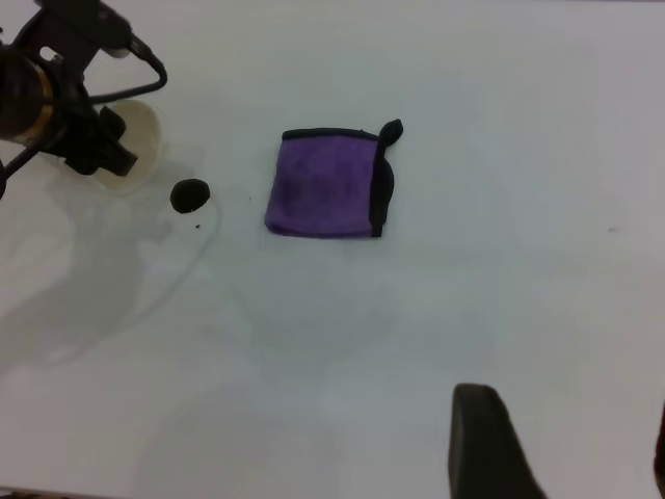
[request] To grasp the stain seen at (190, 194), what opening width is needed (centimeters)?
[reply] 3.8
